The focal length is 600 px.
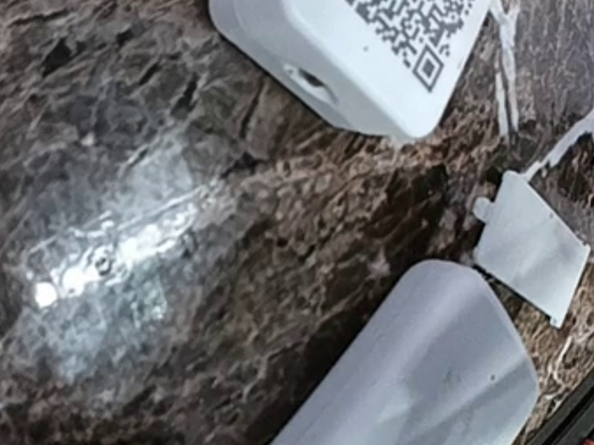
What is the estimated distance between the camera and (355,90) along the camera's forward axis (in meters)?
0.08

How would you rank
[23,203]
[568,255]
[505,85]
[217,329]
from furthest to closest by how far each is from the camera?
1. [568,255]
2. [505,85]
3. [217,329]
4. [23,203]

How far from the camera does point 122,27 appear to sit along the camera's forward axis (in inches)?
3.04

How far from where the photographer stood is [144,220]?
0.09 meters

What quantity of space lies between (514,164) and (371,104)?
2.92 inches

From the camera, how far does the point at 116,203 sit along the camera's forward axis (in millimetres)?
83

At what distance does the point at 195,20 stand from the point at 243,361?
57mm

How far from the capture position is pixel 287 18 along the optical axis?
0.229ft

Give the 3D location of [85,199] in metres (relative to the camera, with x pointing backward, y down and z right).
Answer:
(-0.079, -0.003, -0.029)

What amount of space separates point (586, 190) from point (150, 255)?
0.14 meters

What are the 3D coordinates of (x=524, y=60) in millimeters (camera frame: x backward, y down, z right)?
(-137, -39, 56)

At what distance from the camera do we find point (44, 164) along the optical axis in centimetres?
7.5

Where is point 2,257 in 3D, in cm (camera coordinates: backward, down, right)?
(-7.4, 0.5, -3.9)

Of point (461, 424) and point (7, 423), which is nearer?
point (7, 423)

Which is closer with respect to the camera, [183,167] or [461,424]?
[183,167]

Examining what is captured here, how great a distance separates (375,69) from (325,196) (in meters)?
0.03

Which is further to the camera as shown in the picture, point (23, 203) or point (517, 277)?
point (517, 277)

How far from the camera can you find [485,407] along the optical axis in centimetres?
12.2

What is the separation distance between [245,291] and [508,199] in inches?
2.84

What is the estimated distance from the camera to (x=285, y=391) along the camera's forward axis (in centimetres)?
11.1

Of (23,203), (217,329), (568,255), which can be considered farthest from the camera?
(568,255)

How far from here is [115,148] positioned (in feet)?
0.26
